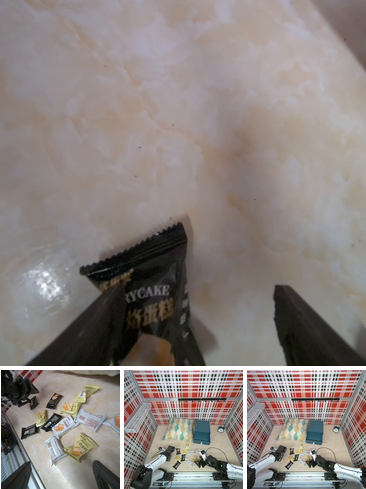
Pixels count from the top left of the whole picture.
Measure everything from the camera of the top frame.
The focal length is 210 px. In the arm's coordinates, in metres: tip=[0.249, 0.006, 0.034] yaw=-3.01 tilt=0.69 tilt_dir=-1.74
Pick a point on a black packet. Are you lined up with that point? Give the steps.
Black packet: pixel (151, 285)
Going straight down, the gripper lands at: (191, 288)
Offset right in the image ≈ -0.021 m
Offset up in the image ≈ 0.004 m
Image right, in the arm's axes = (cos(yaw), sin(yaw)) = (cos(-3.01), sin(-3.01)) = (-0.991, -0.131)
Image up, in the arm's axes = (-sin(yaw), cos(yaw)) = (0.131, -0.991)
Move = offset right · image right + offset up · image up = -0.021 · (-0.991, -0.131) + 0.004 · (0.131, -0.991) = (0.021, -0.001) m
Goal = tip + move = (0.249, 0.006) + (0.021, -0.001) = (0.270, 0.005) m
Length of the move = √(0.021² + (-0.001)²) = 0.021 m
Lined up (within 0.02 m)? 0.021 ≥ 0.02, so no
